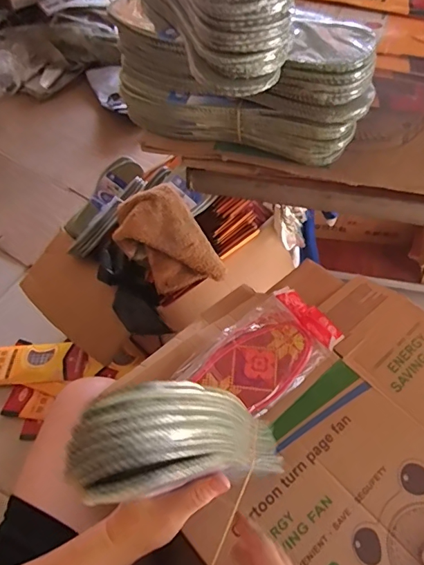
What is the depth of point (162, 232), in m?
0.786
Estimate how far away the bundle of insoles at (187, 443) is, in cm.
32.1
